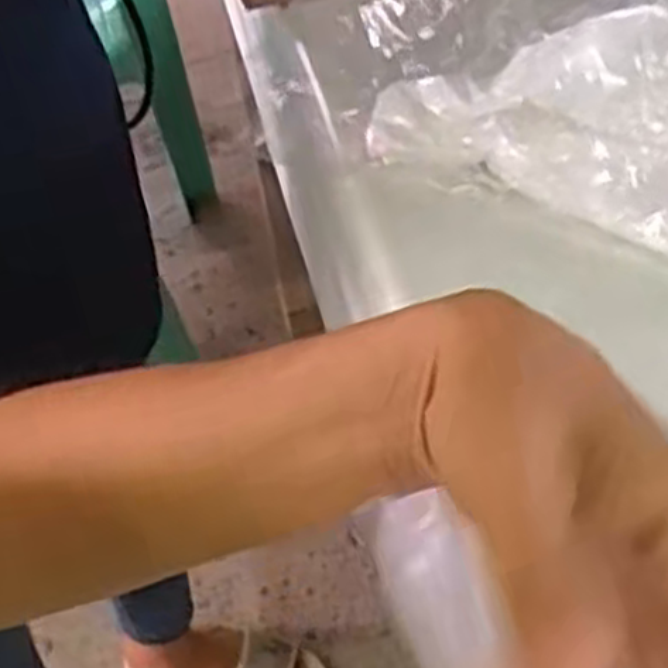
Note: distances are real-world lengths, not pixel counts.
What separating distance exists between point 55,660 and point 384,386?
1.212 metres

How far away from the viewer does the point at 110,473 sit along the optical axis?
0.317 m

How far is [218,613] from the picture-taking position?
1.428 m

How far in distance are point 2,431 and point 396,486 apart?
0.453 ft

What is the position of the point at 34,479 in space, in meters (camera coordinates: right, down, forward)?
(-0.088, 0.044, 0.328)

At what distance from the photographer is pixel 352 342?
0.284 metres

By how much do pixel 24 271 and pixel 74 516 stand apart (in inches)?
21.89

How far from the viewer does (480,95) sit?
0.572m

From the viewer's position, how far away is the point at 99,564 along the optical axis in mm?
319

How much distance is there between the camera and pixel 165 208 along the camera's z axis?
6.758 feet

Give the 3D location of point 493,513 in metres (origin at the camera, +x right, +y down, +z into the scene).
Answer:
(0.032, 0.036, 0.212)

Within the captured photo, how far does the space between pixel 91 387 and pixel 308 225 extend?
292 mm

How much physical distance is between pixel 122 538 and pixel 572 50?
0.384 m

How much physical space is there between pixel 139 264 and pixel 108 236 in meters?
0.043

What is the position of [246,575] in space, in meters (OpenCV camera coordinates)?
(-0.115, 0.324, 1.429)

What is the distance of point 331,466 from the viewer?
0.285 metres

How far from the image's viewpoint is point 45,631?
4.428 ft

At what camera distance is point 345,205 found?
59.5cm
